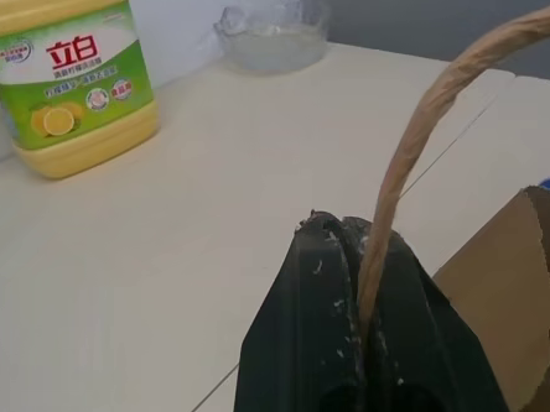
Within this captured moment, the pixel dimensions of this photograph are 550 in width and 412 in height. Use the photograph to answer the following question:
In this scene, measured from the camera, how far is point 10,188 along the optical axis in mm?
515

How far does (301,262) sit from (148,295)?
1.027 ft

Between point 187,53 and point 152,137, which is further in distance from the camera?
point 187,53

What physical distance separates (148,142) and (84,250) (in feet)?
0.595

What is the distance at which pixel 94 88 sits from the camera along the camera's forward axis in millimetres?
483

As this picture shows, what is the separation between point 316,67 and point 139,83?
273 millimetres

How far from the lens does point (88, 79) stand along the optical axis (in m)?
0.474

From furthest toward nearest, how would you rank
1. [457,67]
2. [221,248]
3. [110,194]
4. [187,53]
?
[187,53], [110,194], [221,248], [457,67]

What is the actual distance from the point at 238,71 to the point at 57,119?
0.303 metres

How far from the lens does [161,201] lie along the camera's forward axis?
46.3 centimetres

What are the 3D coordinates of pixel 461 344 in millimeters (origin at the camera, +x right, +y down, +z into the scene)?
(24, 18, 61)

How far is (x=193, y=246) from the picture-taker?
402 mm

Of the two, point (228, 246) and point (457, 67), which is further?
point (228, 246)

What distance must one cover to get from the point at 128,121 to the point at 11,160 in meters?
0.154

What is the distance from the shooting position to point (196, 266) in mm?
382

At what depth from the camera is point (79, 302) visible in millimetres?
367

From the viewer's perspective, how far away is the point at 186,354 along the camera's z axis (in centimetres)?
31.7

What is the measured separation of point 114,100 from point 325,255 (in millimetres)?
478

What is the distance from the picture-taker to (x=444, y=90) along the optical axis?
2.36 inches

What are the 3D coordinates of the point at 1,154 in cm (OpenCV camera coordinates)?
(-31.4, -6.0, 57.0)

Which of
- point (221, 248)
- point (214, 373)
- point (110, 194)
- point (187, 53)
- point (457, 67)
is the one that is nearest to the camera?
point (457, 67)

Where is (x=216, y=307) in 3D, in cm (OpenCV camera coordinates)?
(-4.1, 7.1, 34.6)
